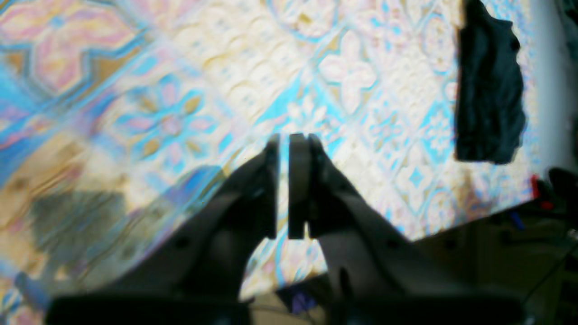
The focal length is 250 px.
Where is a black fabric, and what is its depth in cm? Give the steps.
Location: (490, 118)
Endpoints: (488, 160), (495, 18)
Size in pixels = sqrt((495 - 488)^2 + (160 - 18)^2) = 142 px
True size: about 23.8 cm
Depth = focal length * true size / size in pixels = 250 * 23.8 / 142 = 41.9 cm
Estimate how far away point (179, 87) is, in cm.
18.3
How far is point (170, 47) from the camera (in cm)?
17.9
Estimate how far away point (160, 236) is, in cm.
17.9
